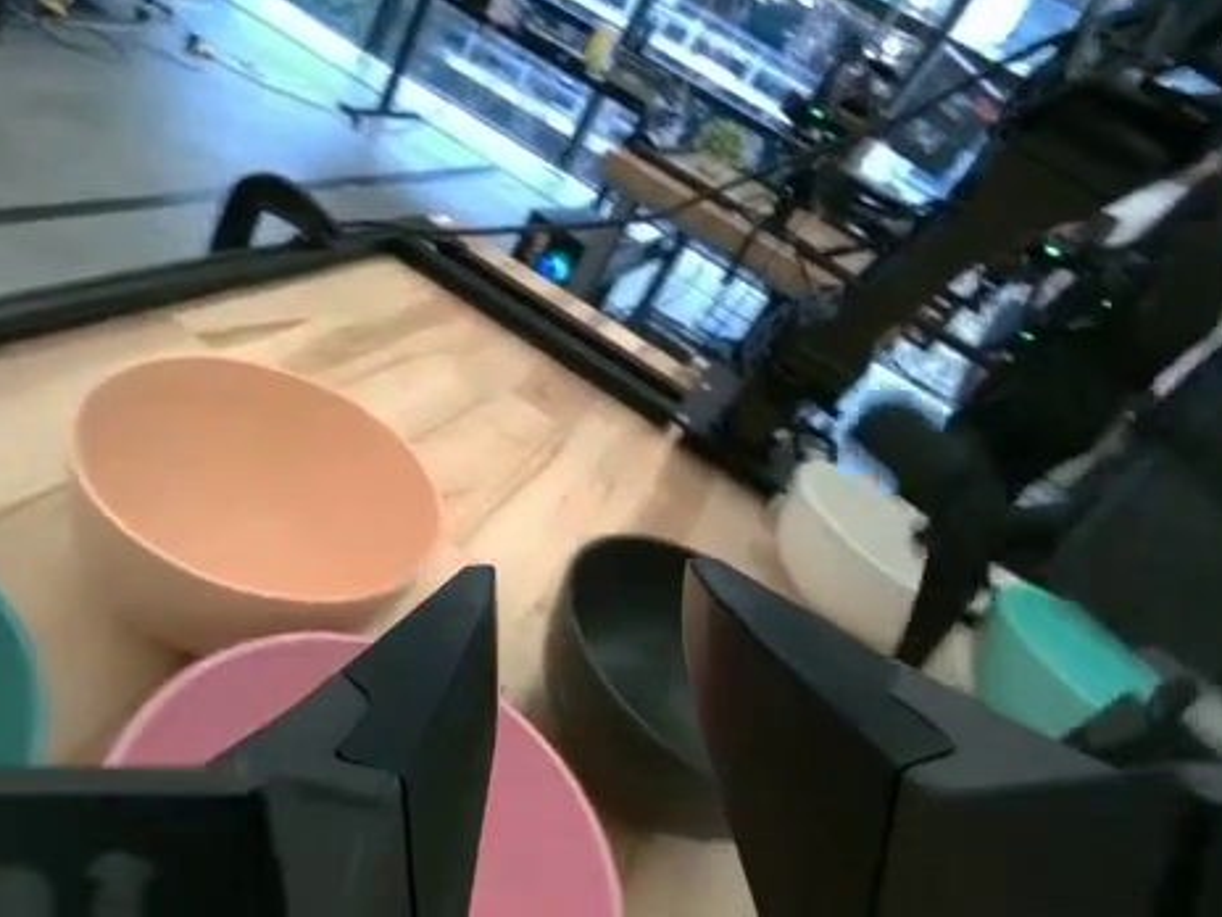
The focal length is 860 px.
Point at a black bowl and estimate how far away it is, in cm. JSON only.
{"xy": [625, 728], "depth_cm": 32.8}
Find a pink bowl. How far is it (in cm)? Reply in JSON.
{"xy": [543, 860], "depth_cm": 27.2}
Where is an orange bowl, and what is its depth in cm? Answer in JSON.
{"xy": [256, 509], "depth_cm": 40.5}
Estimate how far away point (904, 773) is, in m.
0.058
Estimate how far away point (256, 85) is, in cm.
446.0
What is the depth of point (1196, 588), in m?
0.226
